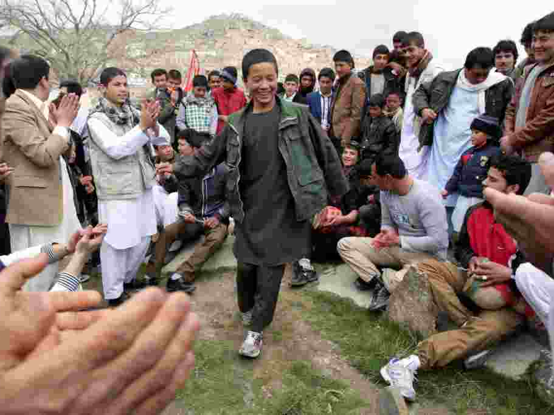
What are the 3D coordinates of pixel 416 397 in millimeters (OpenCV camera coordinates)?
(874, 1192, 2516)

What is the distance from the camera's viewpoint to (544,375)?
2.45m

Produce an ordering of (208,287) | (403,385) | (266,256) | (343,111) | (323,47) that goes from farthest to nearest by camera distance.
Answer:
(323,47) → (343,111) → (208,287) → (266,256) → (403,385)

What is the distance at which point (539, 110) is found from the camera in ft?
11.2

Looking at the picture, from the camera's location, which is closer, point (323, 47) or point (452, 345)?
point (452, 345)

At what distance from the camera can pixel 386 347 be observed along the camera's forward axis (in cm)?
295

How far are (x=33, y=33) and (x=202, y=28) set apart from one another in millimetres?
34716

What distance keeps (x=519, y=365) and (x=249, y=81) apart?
107 inches

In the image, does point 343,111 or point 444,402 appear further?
point 343,111

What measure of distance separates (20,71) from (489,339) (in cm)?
375

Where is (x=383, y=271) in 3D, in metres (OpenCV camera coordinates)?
(0.96, 0.58, 3.61)

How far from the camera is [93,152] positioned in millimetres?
3237

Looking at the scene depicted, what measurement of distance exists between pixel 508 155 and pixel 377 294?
1.52 m

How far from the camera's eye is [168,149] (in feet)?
15.6

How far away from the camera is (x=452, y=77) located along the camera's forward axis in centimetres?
421

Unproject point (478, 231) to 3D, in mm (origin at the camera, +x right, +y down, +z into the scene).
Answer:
(1487, 180, 2967)

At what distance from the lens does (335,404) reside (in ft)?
8.27

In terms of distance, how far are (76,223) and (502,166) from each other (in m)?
3.30

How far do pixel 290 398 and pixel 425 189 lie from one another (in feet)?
6.62

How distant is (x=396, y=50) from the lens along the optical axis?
584 cm

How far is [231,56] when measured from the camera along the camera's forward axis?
40543mm

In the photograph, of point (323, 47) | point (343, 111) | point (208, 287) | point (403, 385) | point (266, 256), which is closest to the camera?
point (403, 385)

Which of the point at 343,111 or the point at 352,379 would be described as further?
the point at 343,111
